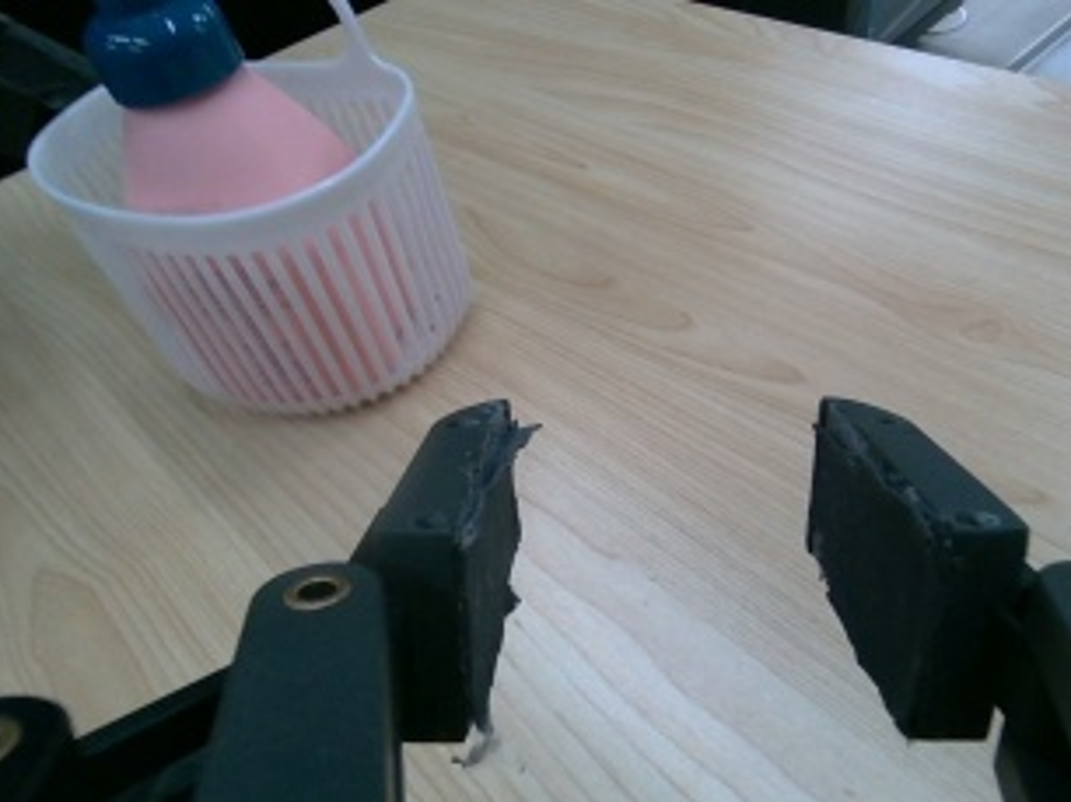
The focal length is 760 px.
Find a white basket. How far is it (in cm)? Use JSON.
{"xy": [299, 295], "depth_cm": 23.7}
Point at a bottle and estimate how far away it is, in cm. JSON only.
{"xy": [225, 148], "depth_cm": 21.9}
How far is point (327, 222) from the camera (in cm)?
23.0
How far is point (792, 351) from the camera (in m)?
0.273
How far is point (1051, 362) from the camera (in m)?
0.255
